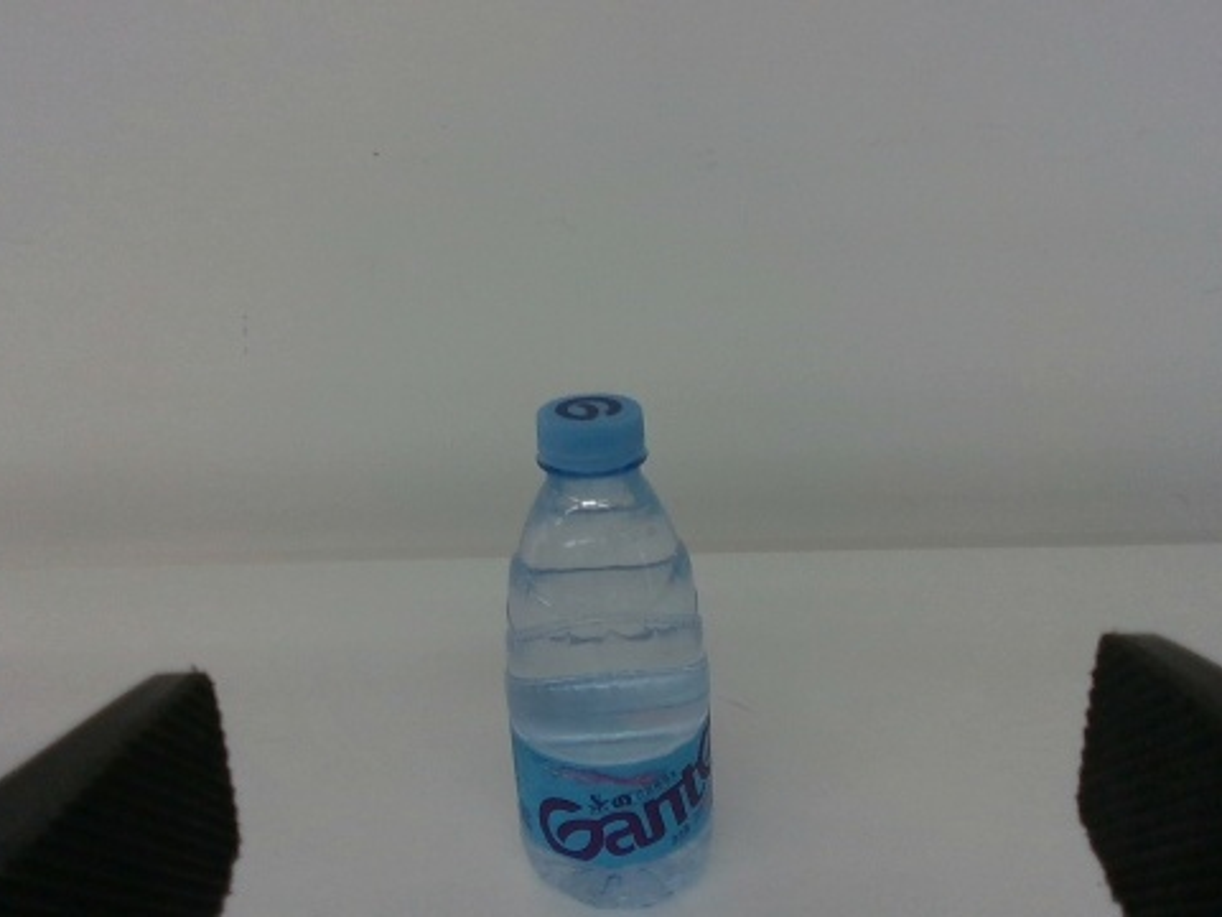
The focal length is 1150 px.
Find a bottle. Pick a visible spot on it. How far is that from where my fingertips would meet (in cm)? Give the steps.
Where the fingertips would meet: at (679, 763), depth: about 11.9 cm
Bottle: at (607, 650), depth: about 33.4 cm
Ahead = object depth - fingertip depth = 33.4 - 11.9 = 21.5 cm
Right of the fingertips: about -0.9 cm
Down from the fingertips: about 2.5 cm
Straight-line distance = sqrt(ahead^2 + right^2 + down^2) = sqrt(21.5^2 + (-0.9)^2 + 2.5^2) = 21.7 cm
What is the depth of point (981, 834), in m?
0.412
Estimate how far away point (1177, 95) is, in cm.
56.5
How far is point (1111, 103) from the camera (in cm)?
56.7
